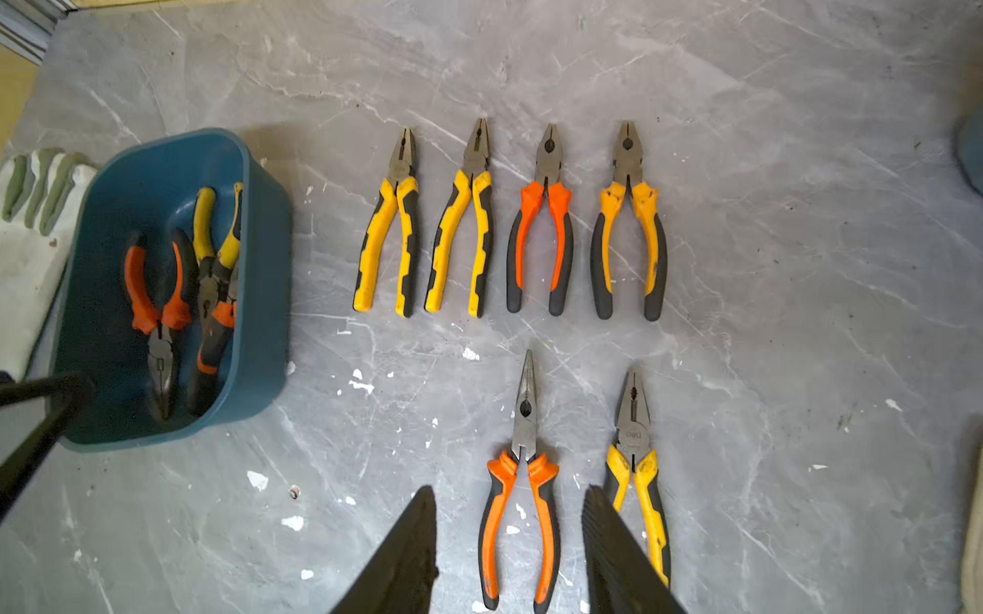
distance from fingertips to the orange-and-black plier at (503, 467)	0.169 metres
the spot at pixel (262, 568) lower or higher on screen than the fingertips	lower
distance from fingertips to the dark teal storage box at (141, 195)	0.432 metres
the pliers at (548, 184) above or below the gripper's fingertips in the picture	above
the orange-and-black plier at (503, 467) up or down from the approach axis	down
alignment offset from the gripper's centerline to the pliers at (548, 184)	right 0.039 metres and up 0.042 metres
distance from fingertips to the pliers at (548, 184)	0.269 metres
